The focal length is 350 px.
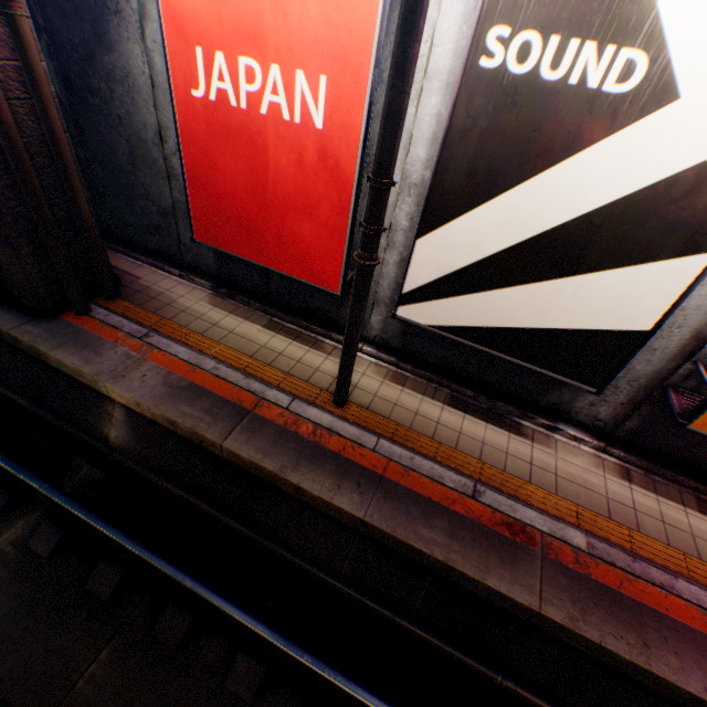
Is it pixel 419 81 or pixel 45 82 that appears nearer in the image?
pixel 419 81

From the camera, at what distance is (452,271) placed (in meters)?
4.19

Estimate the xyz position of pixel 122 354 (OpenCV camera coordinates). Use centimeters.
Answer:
(-355, 1, 542)

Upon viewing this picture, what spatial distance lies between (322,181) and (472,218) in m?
1.82

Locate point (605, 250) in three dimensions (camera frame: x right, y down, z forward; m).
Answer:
(2.46, -1.01, 3.44)

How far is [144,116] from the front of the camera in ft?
18.1

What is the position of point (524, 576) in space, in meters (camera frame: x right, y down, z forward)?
(1.87, 2.44, 3.88)

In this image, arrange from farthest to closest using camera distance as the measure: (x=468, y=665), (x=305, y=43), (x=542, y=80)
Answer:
(x=468, y=665), (x=305, y=43), (x=542, y=80)

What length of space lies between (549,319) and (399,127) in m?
2.63

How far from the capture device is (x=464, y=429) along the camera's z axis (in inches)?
209

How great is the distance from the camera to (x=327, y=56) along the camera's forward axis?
350cm

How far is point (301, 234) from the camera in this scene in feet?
15.7

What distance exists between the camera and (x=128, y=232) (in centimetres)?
722

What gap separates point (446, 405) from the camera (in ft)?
18.4

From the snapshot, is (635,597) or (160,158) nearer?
(635,597)

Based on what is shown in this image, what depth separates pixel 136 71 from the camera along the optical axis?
204 inches

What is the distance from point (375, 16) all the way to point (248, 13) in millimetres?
1384

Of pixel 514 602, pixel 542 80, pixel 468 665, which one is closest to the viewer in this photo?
pixel 542 80

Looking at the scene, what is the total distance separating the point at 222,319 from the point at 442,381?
4.01m

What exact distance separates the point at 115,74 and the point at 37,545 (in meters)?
6.69

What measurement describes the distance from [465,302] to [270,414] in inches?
119

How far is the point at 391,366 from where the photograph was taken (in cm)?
612

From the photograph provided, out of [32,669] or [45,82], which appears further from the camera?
[45,82]
